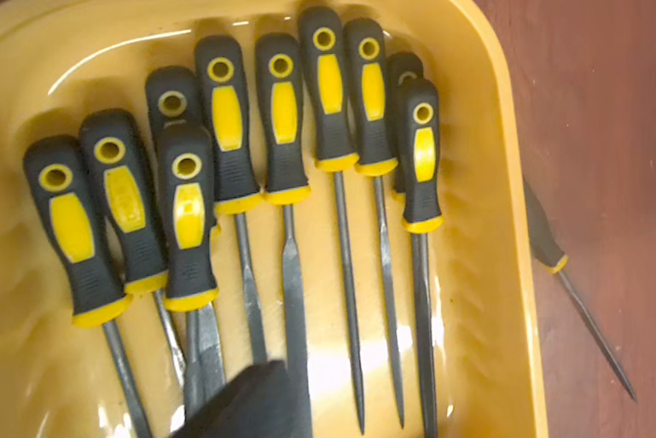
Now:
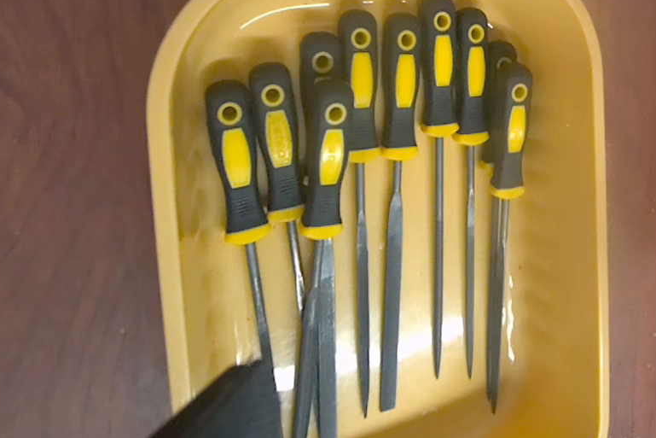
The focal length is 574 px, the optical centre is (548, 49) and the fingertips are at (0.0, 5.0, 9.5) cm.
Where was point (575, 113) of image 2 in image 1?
[490, 130]
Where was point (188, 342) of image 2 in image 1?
out of view
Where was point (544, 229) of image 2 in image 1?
[470, 259]
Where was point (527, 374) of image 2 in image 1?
[467, 415]
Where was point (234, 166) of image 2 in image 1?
[70, 237]
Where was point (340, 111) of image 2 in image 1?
[193, 162]
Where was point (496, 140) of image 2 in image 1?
[404, 168]
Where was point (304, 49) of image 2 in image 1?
[150, 89]
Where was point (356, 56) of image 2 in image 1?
[216, 92]
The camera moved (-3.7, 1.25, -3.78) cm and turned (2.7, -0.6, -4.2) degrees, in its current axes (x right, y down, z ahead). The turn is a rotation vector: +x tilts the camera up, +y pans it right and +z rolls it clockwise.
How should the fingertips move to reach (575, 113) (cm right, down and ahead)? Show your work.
Same point in image 1: (490, 130)
Lens distortion: small
Without the rotation = (490, 130) rotated by (-2.7, 0.6, 4.2) degrees = (489, 153)
Shift in x = 489 - 575 = -86 px
Pixels from centre = 489 - 548 = -59 px
Depth = (focal length · move right - pixels from centre · move ahead) / shift = (574 · (-3.7) - (-59) · (-3.78)) / (-86) = (-2123.8 - 223.02) / (-86) = -2346.82 / (-86) = 27.3 cm
Right of the camera ≈ 1.3 cm
Down from the camera ≈ 2.8 cm
Offset = (right, down, depth) - fingertips = (1.3, 2.8, 27.3) - (0.0, 5.0, 9.5) = (1.3, -2.2, 17.8) cm
Between the fingers? no
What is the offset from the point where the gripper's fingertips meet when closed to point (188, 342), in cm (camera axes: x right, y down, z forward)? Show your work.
Same point in image 1: out of view, so can't triangulate
Depth ≈ 18.2 cm
Right of the camera ≈ -11.5 cm
Down from the camera ≈ 8.7 cm
Offset = (right, down, depth) - fingertips = (-11.5, 8.7, 18.2) - (0.0, 5.0, 9.5) = (-11.5, 3.7, 8.7) cm
Between the fingers? no
